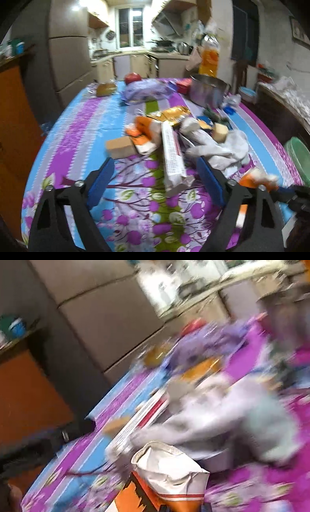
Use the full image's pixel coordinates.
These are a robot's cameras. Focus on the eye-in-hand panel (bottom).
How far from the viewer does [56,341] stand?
1.029 metres

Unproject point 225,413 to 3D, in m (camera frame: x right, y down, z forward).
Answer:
(0.055, 0.021, 0.184)

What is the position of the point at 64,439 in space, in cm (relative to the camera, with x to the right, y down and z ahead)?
(-7.5, 4.0, 18.7)

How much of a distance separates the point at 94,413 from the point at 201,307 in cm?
178.1

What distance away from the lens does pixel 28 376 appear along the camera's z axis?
98.1cm

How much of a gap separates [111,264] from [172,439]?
122.9 centimetres

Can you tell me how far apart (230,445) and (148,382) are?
1.403ft

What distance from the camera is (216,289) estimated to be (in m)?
2.737

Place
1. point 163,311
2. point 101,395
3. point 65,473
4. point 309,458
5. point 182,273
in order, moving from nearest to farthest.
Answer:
point 309,458 → point 65,473 → point 101,395 → point 163,311 → point 182,273

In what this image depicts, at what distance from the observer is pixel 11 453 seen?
14.8 cm

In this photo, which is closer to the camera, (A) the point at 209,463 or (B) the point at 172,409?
(A) the point at 209,463

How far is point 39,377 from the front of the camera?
102.5 cm

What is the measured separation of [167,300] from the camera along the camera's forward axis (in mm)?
2712

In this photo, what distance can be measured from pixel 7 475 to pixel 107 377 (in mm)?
878

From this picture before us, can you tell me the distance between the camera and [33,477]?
2.772 feet

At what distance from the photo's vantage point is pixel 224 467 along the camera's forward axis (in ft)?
0.612
